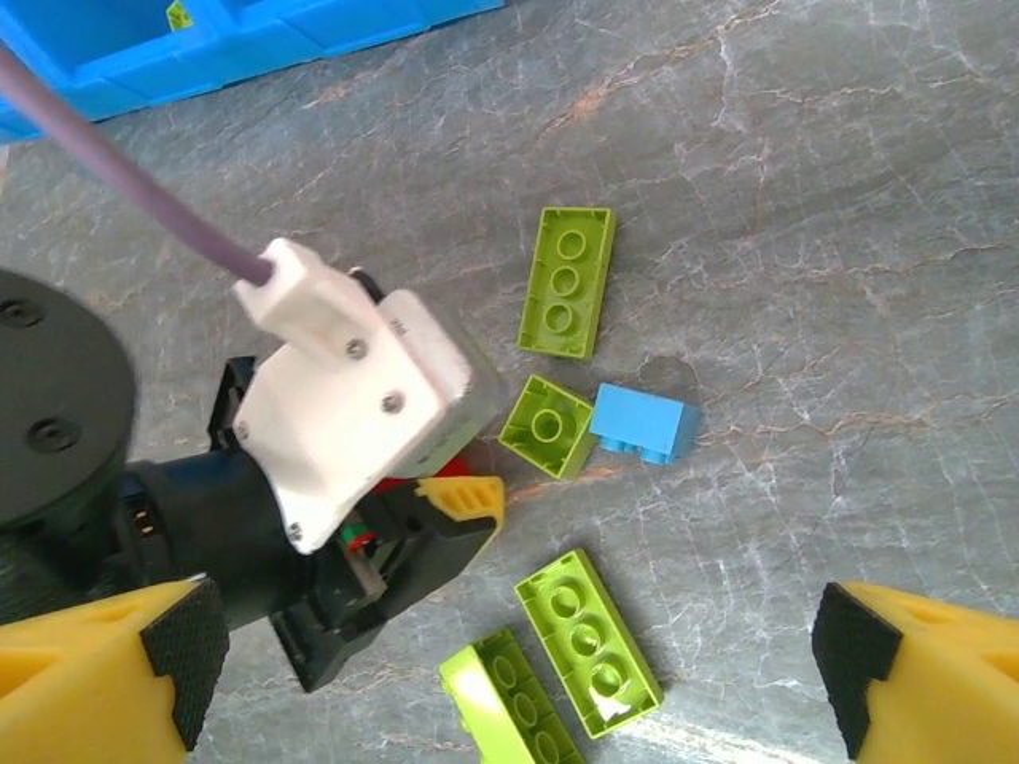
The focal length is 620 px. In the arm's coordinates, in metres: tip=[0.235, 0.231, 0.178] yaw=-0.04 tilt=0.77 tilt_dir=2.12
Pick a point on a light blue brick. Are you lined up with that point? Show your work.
Light blue brick: pixel (648, 425)
Where the gripper would land if lowered straight down: (724, 531)
Offset right in the picture ~ -0.019 m
Offset up in the picture ~ 0.038 m
Picture right, in the arm's axes = (cos(yaw), sin(yaw)) = (cos(-0.04), sin(-0.04)) = (0.999, -0.040)
Picture up, in the arm's axes = (-sin(yaw), cos(yaw)) = (0.040, 0.999)
Move = offset right * picture right + offset up * picture up = -0.019 * (0.999, -0.040) + 0.038 * (0.040, 0.999) = (-0.017, 0.039) m
New position = tip + move = (0.235, 0.231) + (-0.017, 0.039) = (0.218, 0.270) m
Length of the move = sqrt((-0.017)**2 + 0.039**2) = 0.043 m
Lined up (within 0.02 m)? 0.043 >= 0.02, so no
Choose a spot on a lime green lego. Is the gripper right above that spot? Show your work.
Lime green lego: pixel (599, 664)
Where the gripper would land if lowered straight down: (724, 531)
Offset right in the picture ~ -0.047 m
Offset up in the picture ~ -0.051 m
Picture right, in the arm's axes = (cos(yaw), sin(yaw)) = (cos(-0.04), sin(-0.04)) = (0.999, -0.040)
Picture up, in the arm's axes = (-sin(yaw), cos(yaw)) = (0.040, 0.999)
Move = offset right * picture right + offset up * picture up = -0.047 * (0.999, -0.040) + (-0.051) * (0.040, 0.999) = (-0.049, -0.049) m
New position = tip + move = (0.235, 0.231) + (-0.049, -0.049) = (0.186, 0.182) m
Length of the move = sqrt((-0.049)**2 + (-0.049)**2) = 0.069 m
Lined up (within 0.02 m)? 0.069 >= 0.02, so no
